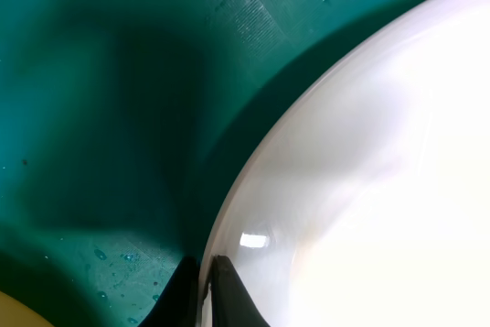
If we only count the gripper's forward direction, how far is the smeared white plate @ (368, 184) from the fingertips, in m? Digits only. 0.009
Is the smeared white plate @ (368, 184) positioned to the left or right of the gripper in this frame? right
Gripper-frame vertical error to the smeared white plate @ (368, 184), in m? up by 0.027
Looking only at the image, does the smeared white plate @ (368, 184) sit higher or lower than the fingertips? higher
